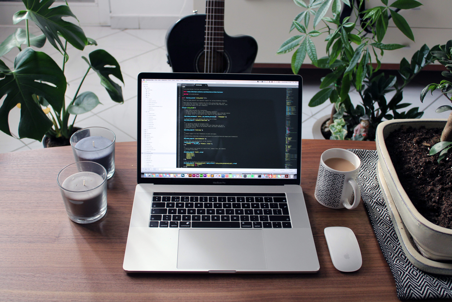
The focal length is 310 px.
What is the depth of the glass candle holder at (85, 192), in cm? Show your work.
Endpoints: (82, 161), (82, 223)
Actual size ≈ 13.8 cm
Size in the image = 223 - 161 = 62 px
Depth = focal length * actual size / size in the image = 310 * 13.8 / 62 = 69.0 cm
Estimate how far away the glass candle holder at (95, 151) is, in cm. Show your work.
Endpoints: (107, 128), (107, 178)
Actual size ≈ 13.0 cm
Size in the image = 178 - 128 = 50 px
Depth = focal length * actual size / size in the image = 310 * 13.0 / 50 = 80.6 cm
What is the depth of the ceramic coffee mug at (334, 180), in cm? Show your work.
Endpoints: (337, 148), (337, 208)
Actual size ≈ 14.3 cm
Size in the image = 208 - 148 = 60 px
Depth = focal length * actual size / size in the image = 310 * 14.3 / 60 = 73.9 cm
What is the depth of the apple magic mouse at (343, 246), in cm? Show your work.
Endpoints: (338, 226), (350, 271)
Actual size ≈ 9.8 cm
Size in the image = sqrt((350 - 338)^2 + (271 - 226)^2) = 47 px
Depth = focal length * actual size / size in the image = 310 * 9.8 / 47 = 64.6 cm
